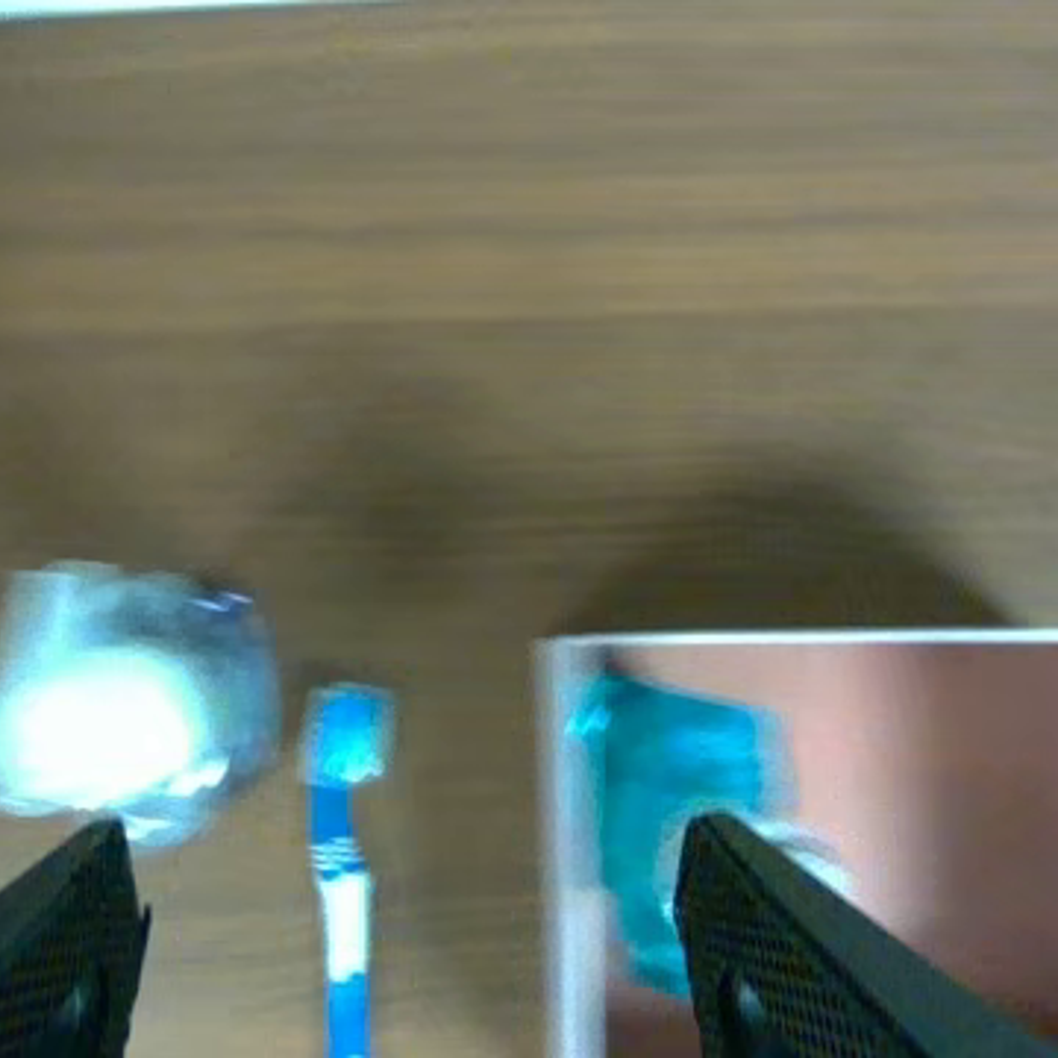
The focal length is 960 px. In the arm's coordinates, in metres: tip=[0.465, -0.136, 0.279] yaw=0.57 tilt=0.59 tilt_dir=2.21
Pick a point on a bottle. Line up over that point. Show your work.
Bottle: at (95, 706)
Where the gripper would land: (450, 712)
Error right in the picture ~ -0.089 m
Error up in the picture ~ 0.008 m
Picture right, in the arm's axes = (cos(yaw), sin(yaw)) = (cos(0.57), sin(0.57)) = (0.842, 0.540)
Picture up, in the arm's axes = (-sin(yaw), cos(yaw)) = (-0.540, 0.842)
Move = error right * picture right + error up * picture up = -0.089 * (0.842, 0.540) + 0.008 * (-0.540, 0.842) = (-0.079, -0.041) m
New position = tip + move = (0.465, -0.136) + (-0.079, -0.041) = (0.386, -0.177) m
Length of the move = sqrt((-0.079)**2 + (-0.041)**2) = 0.089 m
Lined up already (within 0.02 m)? 0.089 >= 0.02, so no
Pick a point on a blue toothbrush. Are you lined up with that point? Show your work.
Blue toothbrush: at (345, 856)
Where the gripper would land: (450, 712)
Error right in the picture ~ -0.041 m
Error up in the picture ~ -0.056 m
Picture right, in the arm's axes = (cos(yaw), sin(yaw)) = (cos(0.57), sin(0.57)) = (0.842, 0.540)
Picture up, in the arm's axes = (-sin(yaw), cos(yaw)) = (-0.540, 0.842)
Move = error right * picture right + error up * picture up = -0.041 * (0.842, 0.540) + (-0.056) * (-0.540, 0.842) = (-0.004, -0.069) m
New position = tip + move = (0.465, -0.136) + (-0.004, -0.069) = (0.461, -0.205) m
Length of the move = sqrt((-0.004)**2 + (-0.069)**2) = 0.069 m
Lined up (within 0.02 m)? 0.069 >= 0.02, so no
